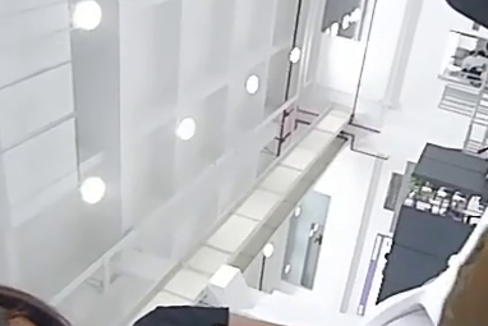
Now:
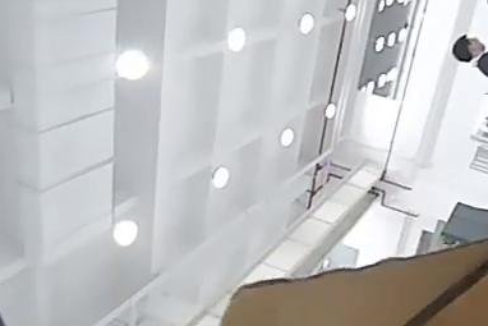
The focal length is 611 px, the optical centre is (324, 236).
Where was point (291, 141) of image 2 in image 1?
[257, 88]
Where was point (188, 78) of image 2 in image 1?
[146, 27]
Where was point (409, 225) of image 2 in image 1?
[379, 168]
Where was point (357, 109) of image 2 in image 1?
[322, 52]
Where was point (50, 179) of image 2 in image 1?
[10, 139]
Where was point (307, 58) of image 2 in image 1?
[268, 0]
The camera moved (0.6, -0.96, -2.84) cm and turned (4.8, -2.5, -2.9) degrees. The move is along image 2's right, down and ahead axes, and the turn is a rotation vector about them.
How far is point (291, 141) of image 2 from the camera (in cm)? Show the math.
Same point in image 1: (257, 88)
Lens distortion: small
Without the rotation = (257, 88) rotated by (-4.8, 2.5, 2.9) degrees = (291, 139)
Shift in y = 139 - 141 = -2 px, too small to triangulate
Depth ≈ 678.2 cm
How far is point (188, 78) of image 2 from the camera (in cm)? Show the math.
Same point in image 1: (146, 27)
Lens distortion: small
Without the rotation = (146, 27) rotated by (-4.8, 2.5, 2.9) degrees = (188, 77)
Shift in y = 77 - 78 = -1 px, too small to triangulate
Depth ≈ 536.1 cm
